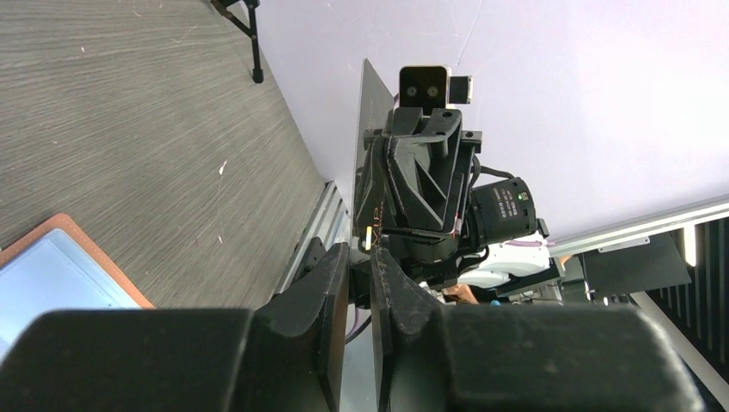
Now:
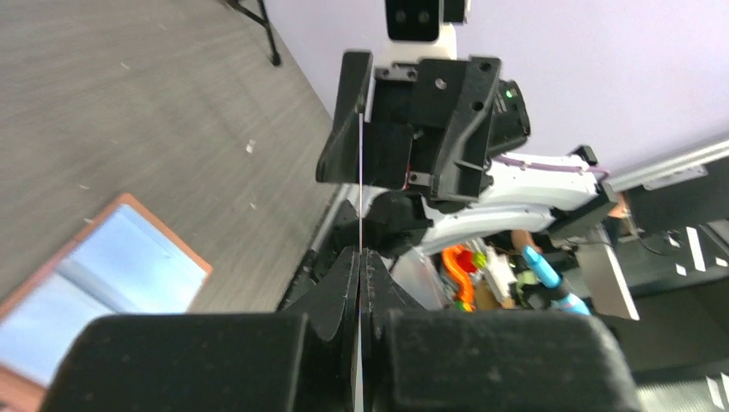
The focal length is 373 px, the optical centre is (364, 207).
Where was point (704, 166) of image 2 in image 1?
[650, 237]
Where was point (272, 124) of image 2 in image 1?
[248, 145]
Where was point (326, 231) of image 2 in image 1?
[294, 271]
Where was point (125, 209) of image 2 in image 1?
[56, 233]
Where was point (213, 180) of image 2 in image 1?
[177, 204]
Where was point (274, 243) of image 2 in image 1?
[239, 285]
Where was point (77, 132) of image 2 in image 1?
[1, 124]
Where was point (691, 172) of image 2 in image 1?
[639, 240]
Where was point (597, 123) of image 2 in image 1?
[566, 184]
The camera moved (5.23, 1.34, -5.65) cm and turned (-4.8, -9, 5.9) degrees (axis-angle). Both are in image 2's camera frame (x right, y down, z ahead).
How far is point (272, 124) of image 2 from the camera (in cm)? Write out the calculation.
In image 1: (248, 145)
Lens distortion: small
Corrected for the turn = (248, 145) rotated by (4.8, 9, -5.9) degrees = (301, 124)
Shift in x = 301 − 272 = 29 px
Pixels from centre = 301 − 364 = -63 px
Depth = (focal length × move right − pixels from centre × move ahead) ÷ shift = (373 × 5.23 − (-63) × (-5.65)) ÷ 29 = (1950.79 − 355.95) ÷ 29 = 1594.84 ÷ 29 = 55.0 cm
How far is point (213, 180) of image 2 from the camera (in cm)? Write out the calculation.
In image 1: (177, 204)
Lens distortion: small
Corrected for the turn = (177, 204) rotated by (4.8, 9, -5.9) degrees = (244, 189)
Shift in x = 244 − 213 = 31 px
Pixels from centre = 244 − 364 = -120 px
Depth = (focal length × move right − pixels from centre × move ahead) ÷ shift = (373 × 5.23 − (-120) × (-5.65)) ÷ 31 = (1950.79 − 678) ÷ 31 = 1272.79 ÷ 31 = 41.1 cm
